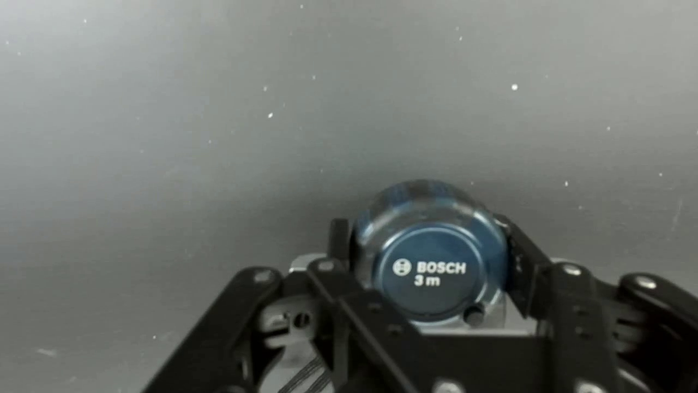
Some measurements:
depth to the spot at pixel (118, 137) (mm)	198
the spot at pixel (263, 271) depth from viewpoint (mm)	115
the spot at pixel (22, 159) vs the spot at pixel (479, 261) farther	spot at pixel (22, 159)
